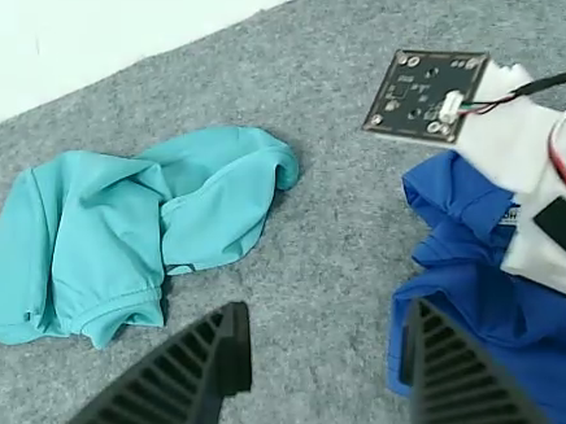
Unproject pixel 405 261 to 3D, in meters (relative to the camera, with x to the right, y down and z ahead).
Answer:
(0.075, 0.030, 0.356)

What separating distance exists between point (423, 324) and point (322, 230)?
0.261 metres

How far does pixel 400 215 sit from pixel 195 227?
0.130 meters

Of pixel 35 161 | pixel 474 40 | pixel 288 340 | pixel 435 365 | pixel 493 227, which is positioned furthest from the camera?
pixel 35 161

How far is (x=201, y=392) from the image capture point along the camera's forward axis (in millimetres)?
102

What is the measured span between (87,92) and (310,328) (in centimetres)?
29.0

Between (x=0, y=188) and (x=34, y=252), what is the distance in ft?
0.376

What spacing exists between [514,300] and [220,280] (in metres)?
0.180

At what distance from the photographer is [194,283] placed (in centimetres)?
38.7

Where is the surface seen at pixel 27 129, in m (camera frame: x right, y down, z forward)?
(-0.215, -0.070, 0.498)

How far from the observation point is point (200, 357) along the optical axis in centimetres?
11.4

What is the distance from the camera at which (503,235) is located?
31.4cm

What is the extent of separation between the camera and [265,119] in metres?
0.435

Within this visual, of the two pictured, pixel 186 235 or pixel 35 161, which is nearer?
pixel 186 235

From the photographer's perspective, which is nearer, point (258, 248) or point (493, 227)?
point (493, 227)

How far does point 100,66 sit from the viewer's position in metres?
0.494

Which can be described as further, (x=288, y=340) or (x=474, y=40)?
(x=474, y=40)

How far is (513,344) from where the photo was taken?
0.299 metres

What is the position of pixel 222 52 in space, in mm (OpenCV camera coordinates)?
(-49, -129, 478)

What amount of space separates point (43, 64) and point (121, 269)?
0.216 meters

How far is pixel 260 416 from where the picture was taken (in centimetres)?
33.6

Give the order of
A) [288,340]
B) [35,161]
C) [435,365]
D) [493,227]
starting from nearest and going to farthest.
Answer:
[435,365] → [493,227] → [288,340] → [35,161]

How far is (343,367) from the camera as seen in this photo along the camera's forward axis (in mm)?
337
